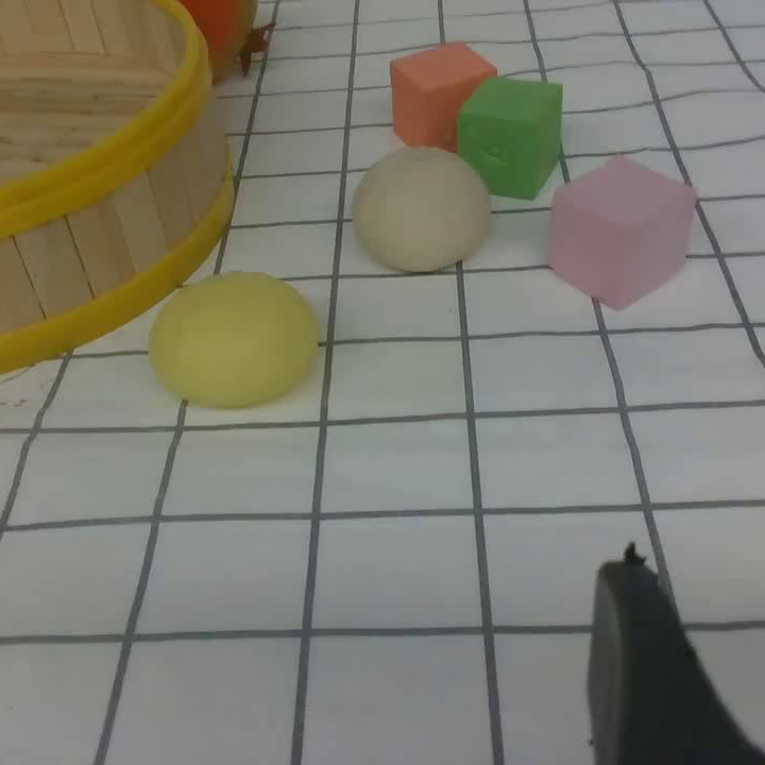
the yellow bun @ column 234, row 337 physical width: 5.8 cm
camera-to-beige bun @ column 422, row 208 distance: 36.2 cm
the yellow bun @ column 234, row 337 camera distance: 31.6 cm
